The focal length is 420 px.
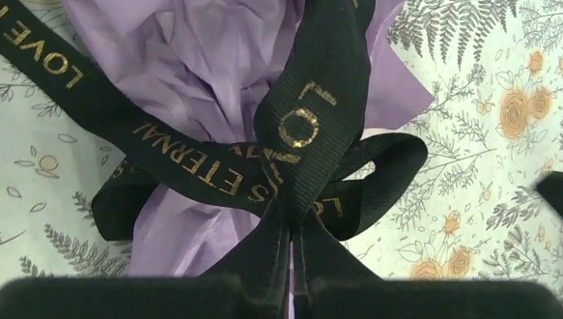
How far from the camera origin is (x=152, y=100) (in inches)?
7.42

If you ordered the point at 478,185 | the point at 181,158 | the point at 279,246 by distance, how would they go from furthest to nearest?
the point at 478,185, the point at 181,158, the point at 279,246

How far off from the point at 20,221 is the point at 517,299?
218 mm

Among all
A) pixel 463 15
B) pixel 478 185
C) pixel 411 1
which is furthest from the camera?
pixel 478 185

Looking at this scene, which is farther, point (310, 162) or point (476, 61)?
point (476, 61)

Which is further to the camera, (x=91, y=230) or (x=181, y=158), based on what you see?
(x=91, y=230)

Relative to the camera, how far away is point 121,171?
0.205m

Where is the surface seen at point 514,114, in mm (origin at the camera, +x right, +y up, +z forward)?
(208, 40, 359)

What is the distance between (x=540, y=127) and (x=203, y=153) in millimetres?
347

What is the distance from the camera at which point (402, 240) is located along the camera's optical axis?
0.311m

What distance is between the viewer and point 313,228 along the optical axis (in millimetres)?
107

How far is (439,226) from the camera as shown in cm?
32.9

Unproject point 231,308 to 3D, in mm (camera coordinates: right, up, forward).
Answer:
(-4, -13, 37)

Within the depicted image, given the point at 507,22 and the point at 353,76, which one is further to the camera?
the point at 507,22

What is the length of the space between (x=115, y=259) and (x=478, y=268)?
0.969 feet

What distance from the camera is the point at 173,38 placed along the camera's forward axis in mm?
176

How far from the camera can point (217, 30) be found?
0.170 m

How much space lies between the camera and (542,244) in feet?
1.309

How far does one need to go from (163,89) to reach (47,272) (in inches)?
4.19

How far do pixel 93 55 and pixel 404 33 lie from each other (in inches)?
8.17

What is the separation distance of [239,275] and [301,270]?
12 millimetres

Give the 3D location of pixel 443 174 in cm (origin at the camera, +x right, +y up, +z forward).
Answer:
(12.9, -1.2, 32.5)

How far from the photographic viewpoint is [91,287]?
0.111 feet
